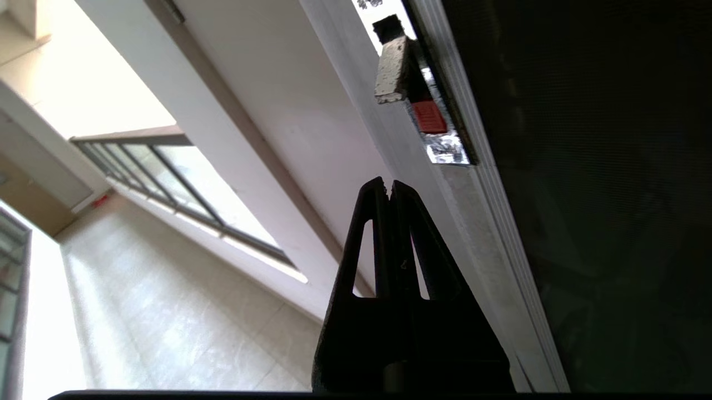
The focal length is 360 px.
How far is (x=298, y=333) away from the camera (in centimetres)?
198.6

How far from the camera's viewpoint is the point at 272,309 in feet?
7.282

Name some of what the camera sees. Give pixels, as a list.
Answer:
- orange-red latch [430,116]
- grey block [391,69]

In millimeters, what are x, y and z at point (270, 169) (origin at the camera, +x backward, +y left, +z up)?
(-871, 212, 76)

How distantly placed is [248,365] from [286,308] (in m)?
0.365

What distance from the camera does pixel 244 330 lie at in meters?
2.190

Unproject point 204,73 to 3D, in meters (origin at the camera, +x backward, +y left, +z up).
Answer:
(-0.751, 0.321, 0.267)

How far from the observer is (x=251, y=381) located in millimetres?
1894

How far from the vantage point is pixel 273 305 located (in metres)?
2.244

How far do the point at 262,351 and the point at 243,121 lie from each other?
1.597m

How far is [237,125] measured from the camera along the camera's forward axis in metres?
0.811

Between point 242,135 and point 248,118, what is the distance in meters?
0.041

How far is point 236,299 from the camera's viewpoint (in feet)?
7.979

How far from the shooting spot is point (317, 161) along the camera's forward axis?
747mm
